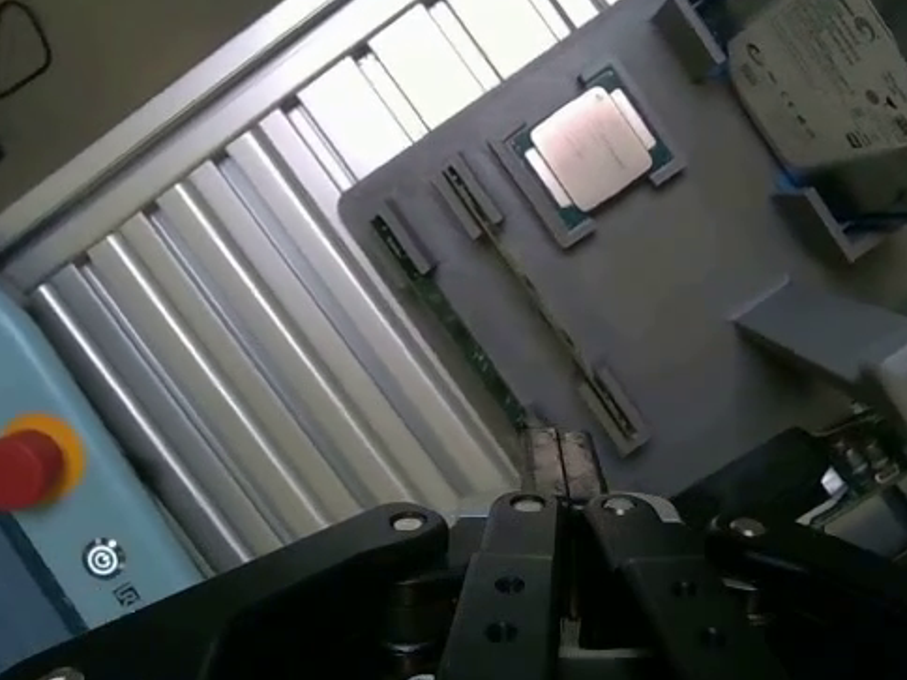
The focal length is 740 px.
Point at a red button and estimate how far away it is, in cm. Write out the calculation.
Location: (17, 471)
Endpoints: (1, 437), (36, 505)
Apparent size = sqrt((36 - 1)^2 + (505 - 437)^2) = 76 px
Physical size ≈ 3.0 cm
Distance = focal length * physical size / apparent size = 740 * 3.0 / 76 = 29.2 cm
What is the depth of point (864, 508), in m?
0.339
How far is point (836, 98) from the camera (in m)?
0.243
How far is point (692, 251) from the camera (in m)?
0.325
